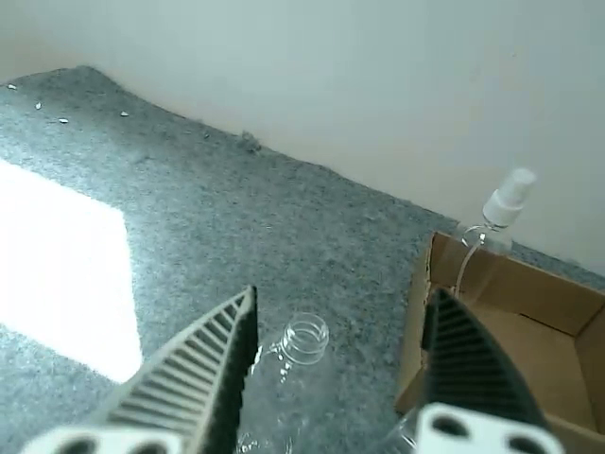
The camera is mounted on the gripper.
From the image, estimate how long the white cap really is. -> 43 millimetres
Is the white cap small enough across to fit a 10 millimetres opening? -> No
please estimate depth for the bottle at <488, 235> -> 322 millimetres
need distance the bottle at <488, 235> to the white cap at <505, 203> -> 32 millimetres
